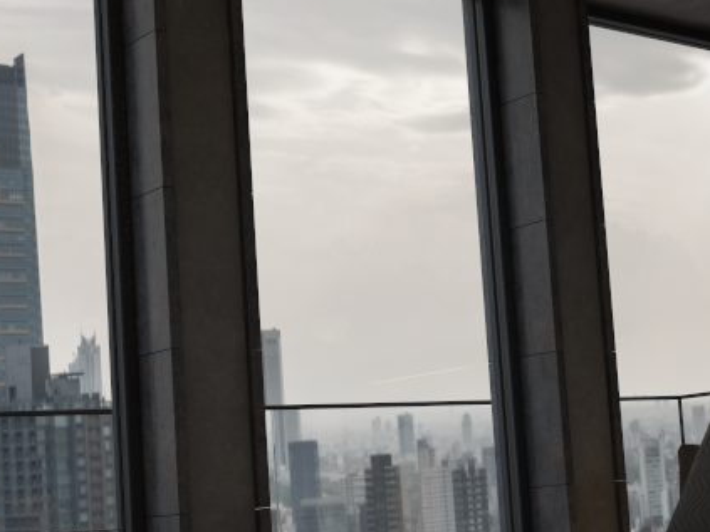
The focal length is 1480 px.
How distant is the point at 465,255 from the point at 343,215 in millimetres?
681

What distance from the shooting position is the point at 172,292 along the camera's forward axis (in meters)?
5.55

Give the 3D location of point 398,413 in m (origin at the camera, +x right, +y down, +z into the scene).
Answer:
(0.19, 0.64, 6.42)

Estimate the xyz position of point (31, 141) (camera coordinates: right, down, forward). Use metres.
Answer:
(-1.18, -0.45, 5.67)

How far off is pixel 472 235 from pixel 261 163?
114 centimetres

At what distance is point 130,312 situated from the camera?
5.73 meters

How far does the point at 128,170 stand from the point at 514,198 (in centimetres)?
192

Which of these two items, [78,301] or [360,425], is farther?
[360,425]

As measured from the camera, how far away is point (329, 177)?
642cm

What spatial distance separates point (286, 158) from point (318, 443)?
3.93 ft

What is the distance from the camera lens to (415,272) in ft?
21.7

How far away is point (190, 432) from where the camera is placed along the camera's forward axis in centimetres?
553

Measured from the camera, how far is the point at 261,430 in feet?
18.6

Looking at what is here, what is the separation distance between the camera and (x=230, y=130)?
5853 mm

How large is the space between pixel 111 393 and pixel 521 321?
2.03 metres

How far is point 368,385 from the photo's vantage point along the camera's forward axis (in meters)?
6.35

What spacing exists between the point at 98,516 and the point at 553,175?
2600mm

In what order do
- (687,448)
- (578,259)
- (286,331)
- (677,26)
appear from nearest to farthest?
(687,448)
(286,331)
(578,259)
(677,26)

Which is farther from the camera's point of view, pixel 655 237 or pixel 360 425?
pixel 655 237

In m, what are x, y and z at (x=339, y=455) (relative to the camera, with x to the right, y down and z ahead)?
(-0.06, 0.79, 6.21)

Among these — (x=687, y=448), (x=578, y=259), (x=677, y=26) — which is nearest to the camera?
(x=687, y=448)

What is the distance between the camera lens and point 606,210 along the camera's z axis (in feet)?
24.2

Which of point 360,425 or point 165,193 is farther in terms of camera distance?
point 360,425
